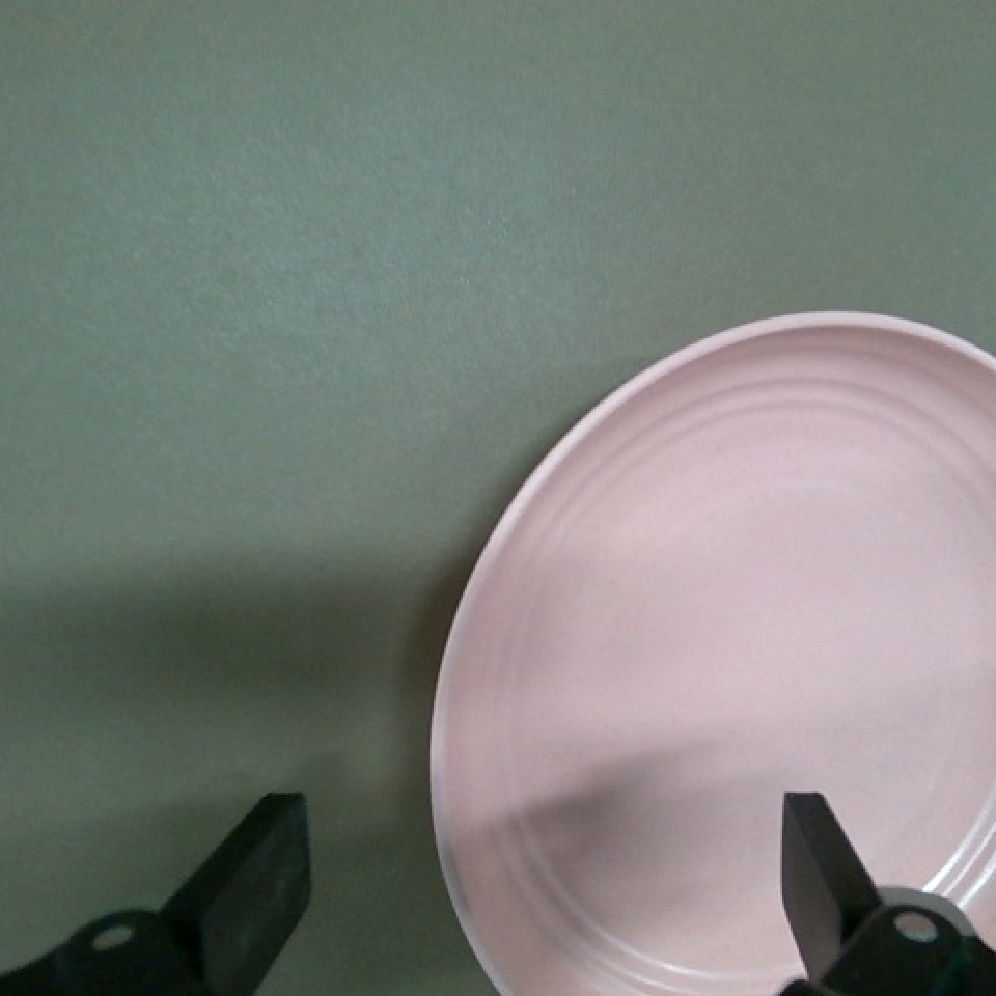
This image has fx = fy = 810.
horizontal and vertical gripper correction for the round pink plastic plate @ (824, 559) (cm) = right 7.1, up 4.4
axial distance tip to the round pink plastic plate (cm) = 5.6
